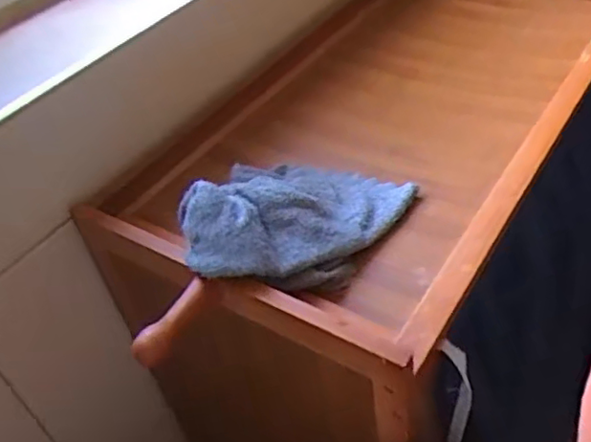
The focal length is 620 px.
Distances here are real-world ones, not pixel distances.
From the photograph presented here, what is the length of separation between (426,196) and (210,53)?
0.262m

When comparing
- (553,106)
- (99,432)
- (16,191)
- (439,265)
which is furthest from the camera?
(99,432)

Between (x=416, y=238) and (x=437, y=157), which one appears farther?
(x=437, y=157)

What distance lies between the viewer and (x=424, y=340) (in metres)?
0.382

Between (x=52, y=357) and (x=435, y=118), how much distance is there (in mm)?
476

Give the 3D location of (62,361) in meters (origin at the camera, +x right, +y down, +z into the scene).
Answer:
(-0.258, 0.155, 0.686)

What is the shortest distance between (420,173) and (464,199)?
46 mm

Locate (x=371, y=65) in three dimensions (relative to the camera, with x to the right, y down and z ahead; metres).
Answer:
(0.079, -0.162, 0.648)

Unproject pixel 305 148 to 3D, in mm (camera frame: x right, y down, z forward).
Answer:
(9, -64, 550)

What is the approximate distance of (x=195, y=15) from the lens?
1.809 feet

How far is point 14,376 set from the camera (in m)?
0.662

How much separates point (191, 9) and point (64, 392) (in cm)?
45.0

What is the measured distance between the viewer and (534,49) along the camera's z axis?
65.0cm

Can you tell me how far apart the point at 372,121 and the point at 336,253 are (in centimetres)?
19.4

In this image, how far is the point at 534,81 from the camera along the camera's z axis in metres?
0.595

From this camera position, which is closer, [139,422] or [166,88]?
[166,88]

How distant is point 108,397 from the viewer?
73.3cm

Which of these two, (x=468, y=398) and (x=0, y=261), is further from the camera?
(x=0, y=261)

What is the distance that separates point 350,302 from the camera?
41.4 cm

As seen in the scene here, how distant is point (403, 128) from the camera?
0.571m

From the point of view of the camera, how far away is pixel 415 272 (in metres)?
0.435

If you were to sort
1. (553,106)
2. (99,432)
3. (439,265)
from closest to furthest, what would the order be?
(439,265)
(553,106)
(99,432)

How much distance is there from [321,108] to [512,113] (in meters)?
0.174
